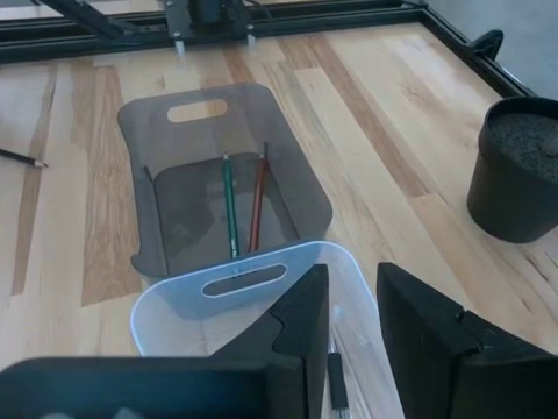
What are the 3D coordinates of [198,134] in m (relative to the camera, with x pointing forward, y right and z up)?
(0.399, -0.082, 0.077)

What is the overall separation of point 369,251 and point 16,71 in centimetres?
52.5

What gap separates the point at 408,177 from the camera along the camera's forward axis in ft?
1.337

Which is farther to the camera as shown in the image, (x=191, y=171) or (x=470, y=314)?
(x=191, y=171)

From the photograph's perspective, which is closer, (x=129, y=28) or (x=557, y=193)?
(x=557, y=193)

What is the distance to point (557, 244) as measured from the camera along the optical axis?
34.4 centimetres

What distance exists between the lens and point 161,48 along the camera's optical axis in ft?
1.914

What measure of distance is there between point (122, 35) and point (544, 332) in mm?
629

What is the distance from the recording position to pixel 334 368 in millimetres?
267

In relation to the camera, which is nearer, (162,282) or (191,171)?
(162,282)

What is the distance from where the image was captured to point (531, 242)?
347mm

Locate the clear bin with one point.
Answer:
(235,305)

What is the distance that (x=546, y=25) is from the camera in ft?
8.547

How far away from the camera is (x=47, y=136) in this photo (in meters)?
0.453

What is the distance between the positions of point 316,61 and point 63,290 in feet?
1.446

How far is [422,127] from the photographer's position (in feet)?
1.522

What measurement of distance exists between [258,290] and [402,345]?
0.207 m

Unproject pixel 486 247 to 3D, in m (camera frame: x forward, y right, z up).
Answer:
(0.346, 0.201, -0.037)
